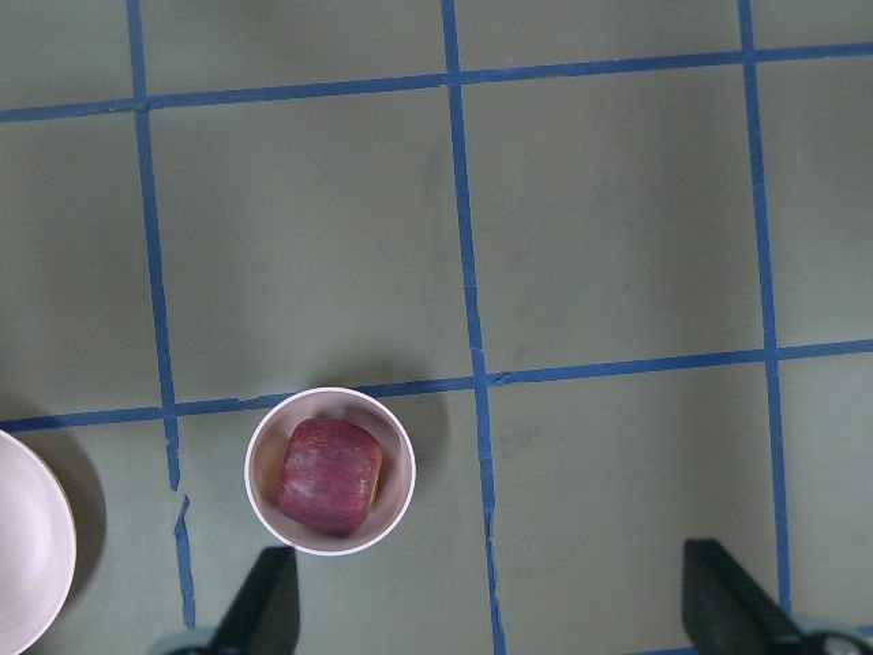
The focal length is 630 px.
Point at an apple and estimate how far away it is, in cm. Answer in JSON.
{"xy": [332, 467], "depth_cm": 44.7}
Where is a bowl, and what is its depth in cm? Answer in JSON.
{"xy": [349, 405], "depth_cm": 47.6}
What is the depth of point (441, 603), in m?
0.508
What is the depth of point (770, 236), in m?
0.512
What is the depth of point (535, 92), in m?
0.504
